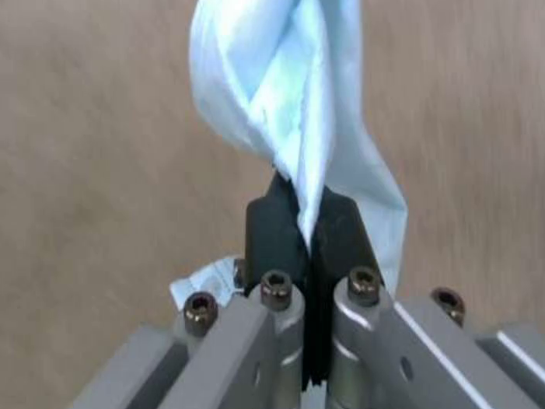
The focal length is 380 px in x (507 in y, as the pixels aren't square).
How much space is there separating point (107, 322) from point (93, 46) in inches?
7.67

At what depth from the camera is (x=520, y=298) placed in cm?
26.4

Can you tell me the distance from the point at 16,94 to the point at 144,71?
11.9 centimetres

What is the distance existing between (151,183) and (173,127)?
4.1 cm

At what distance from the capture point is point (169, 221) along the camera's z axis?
29.2 cm

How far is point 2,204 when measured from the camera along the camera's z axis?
0.987ft

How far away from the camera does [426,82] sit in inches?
12.46

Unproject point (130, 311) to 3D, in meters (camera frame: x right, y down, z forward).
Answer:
(-0.103, 0.058, 0.273)

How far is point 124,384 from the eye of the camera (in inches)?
2.65

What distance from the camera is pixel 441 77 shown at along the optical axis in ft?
1.041

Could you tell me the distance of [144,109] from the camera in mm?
321

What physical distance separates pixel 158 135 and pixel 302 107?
22.7cm

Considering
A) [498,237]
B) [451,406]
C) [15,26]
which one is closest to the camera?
[451,406]

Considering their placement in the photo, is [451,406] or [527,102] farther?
[527,102]

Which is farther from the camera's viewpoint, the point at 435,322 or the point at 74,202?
the point at 74,202

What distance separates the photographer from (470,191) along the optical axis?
0.944 feet

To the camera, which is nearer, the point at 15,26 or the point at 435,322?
the point at 435,322

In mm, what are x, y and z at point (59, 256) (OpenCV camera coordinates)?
(-164, 30, 287)

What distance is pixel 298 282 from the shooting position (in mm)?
98

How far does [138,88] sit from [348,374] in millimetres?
292

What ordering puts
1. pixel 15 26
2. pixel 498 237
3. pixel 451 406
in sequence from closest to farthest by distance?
pixel 451 406 < pixel 498 237 < pixel 15 26

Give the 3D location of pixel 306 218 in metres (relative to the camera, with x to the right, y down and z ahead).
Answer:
(0.010, 0.003, 0.110)
